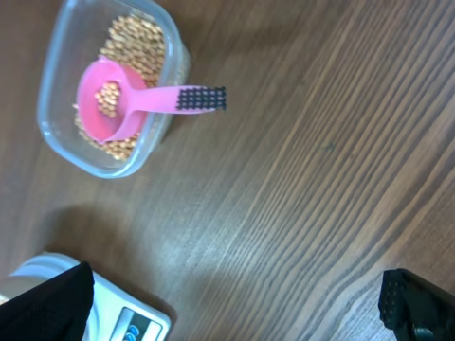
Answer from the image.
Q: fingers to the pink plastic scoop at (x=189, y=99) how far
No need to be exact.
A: 17 centimeters
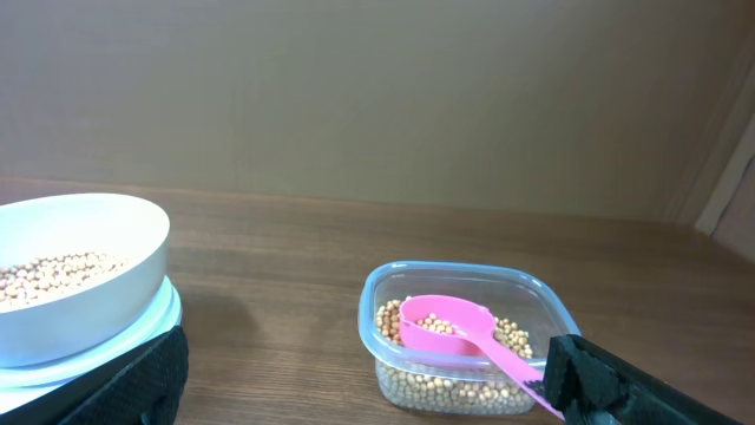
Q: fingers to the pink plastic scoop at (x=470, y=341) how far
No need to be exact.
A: 18 centimeters
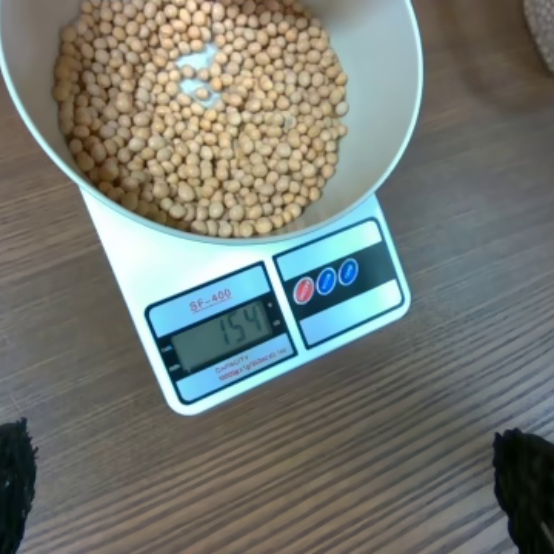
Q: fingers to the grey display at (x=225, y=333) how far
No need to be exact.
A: 17 centimeters
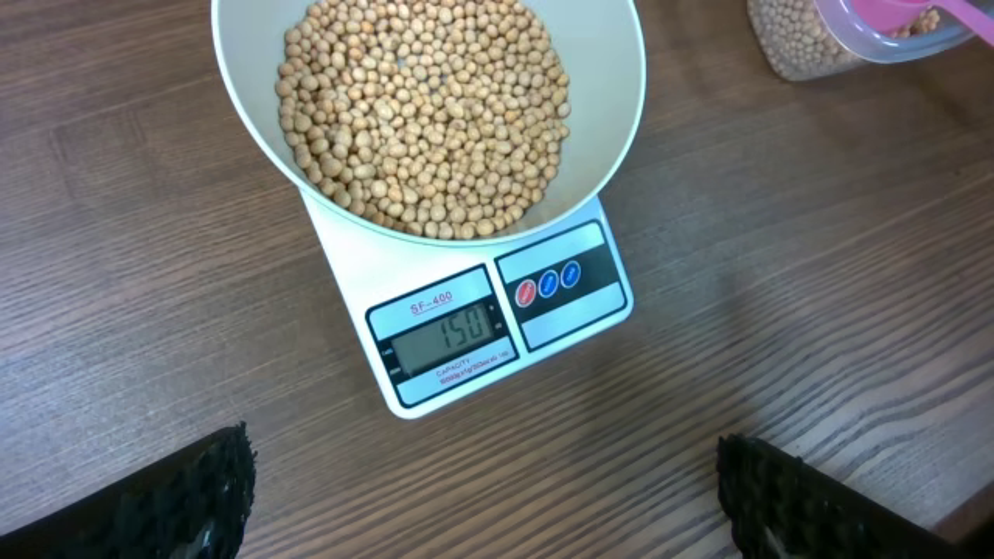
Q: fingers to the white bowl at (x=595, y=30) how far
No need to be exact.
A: 21 centimeters
